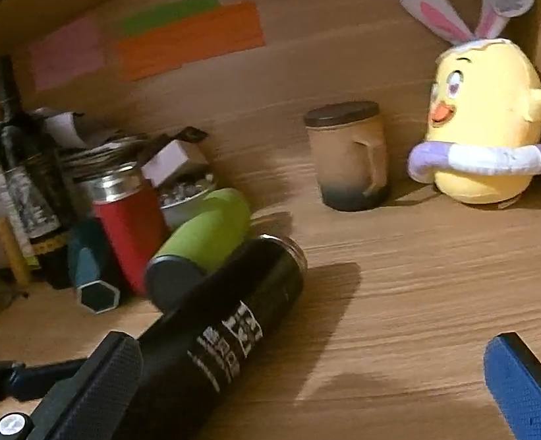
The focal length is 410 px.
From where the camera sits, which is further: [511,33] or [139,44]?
[139,44]

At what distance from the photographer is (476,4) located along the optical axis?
0.412m

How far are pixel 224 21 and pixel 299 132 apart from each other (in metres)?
0.182

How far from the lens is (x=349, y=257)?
380 mm

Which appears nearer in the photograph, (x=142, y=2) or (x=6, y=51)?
(x=142, y=2)

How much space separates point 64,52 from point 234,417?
1.909 ft

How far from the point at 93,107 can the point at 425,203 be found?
49.8 centimetres

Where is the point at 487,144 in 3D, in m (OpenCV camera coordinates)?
(0.201, -0.071, 0.335)

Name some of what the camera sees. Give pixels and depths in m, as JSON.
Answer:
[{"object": "wooden tabletop", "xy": [385, 418], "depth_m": 0.200}, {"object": "tall black cylindrical metal cup", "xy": [214, 365], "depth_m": 0.219}, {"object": "yellow chick plush", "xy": [487, 128], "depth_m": 0.334}, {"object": "green tumbler", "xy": [204, 240], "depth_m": 0.353}]

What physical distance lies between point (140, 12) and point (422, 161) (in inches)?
16.82

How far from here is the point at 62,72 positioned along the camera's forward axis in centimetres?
55.8

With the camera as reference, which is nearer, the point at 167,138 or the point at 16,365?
the point at 16,365

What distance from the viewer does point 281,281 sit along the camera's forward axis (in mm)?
289

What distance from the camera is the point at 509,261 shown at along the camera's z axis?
0.979 feet

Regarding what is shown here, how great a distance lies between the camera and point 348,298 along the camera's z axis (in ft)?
1.042

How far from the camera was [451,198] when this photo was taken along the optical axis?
0.438 meters

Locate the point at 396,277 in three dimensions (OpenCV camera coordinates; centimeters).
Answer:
(10.5, 4.8, 32.9)

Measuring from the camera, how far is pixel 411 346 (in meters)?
0.248
